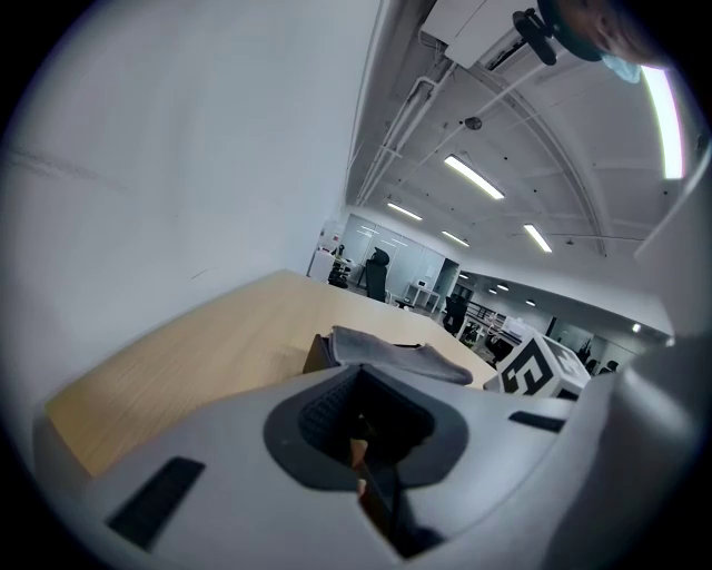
Prompt: From the camera, how far is the spot at <374, 210> in metres? A rough figure will do.
Response: 4.5 m

Prompt: How far is the spot at <457, 203> from where the picture was taken in metres? A rough figure will do.
Response: 3.8 m

Prompt: Between the spot at <439, 301> and the spot at <228, 265>, what's the distance in metres? A rough figure will do.
Response: 5.1 m

Prompt: what is distance of the spot at <439, 301> to the camera
Measure in metres. A rough figure will do.
Response: 4.6 m

Prompt: Tell me how far into the scene the spot at <228, 265> sits, measured from the camera. Measure in metres. A rough figure will do.
Response: 0.4 m

Prompt: For this image, is the spot at <379, 355> less than 0.1 m away from the camera? (Y/N)
Response: N

Prompt: Judging from the image, how far is the spot at <457, 203> from the spot at <374, 210> in metres? A rough figure will do.
Response: 2.3 m

